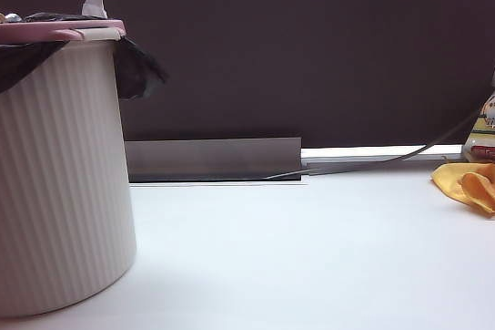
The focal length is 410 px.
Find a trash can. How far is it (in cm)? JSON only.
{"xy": [48, 232], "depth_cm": 37.4}
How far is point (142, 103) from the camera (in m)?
0.813
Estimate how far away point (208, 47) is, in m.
0.754
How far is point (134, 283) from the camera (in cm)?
45.0
